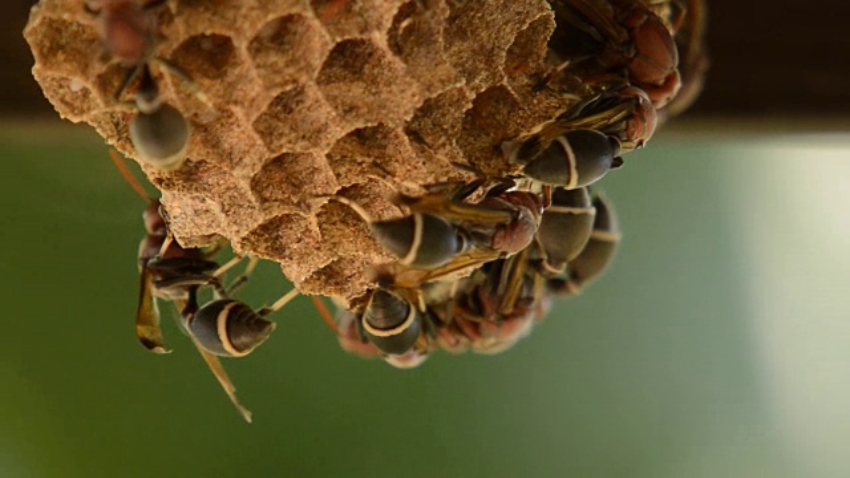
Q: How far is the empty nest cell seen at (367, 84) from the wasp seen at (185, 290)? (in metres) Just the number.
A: 0.021
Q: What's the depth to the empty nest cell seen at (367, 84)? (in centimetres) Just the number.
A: 9.2
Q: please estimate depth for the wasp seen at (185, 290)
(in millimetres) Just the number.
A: 105
